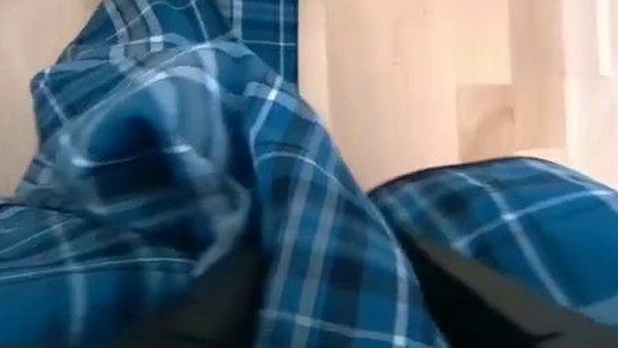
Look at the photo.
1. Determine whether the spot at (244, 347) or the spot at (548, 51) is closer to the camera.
Should be the spot at (244, 347).
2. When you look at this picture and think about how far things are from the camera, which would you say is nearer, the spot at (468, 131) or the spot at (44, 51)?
The spot at (44, 51) is the nearer one.
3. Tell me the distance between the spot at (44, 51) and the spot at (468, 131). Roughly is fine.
Somewhere around 269 millimeters.
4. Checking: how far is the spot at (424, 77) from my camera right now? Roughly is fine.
Maybe 304 millimeters.
